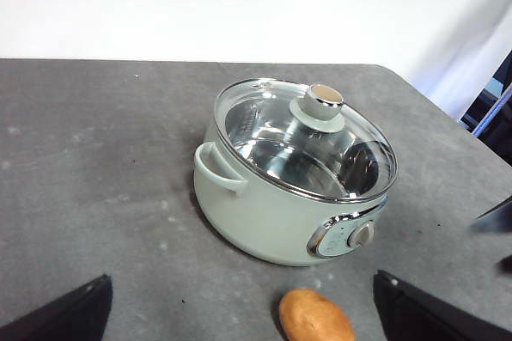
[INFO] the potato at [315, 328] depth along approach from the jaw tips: 213 millimetres
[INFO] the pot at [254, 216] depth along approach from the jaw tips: 292 millimetres
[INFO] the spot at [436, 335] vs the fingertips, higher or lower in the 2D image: Lower
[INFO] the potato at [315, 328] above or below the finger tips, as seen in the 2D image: Below
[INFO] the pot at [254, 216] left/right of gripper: Right
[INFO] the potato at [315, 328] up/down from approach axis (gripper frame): 183 millimetres down
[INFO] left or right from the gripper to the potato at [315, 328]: Right
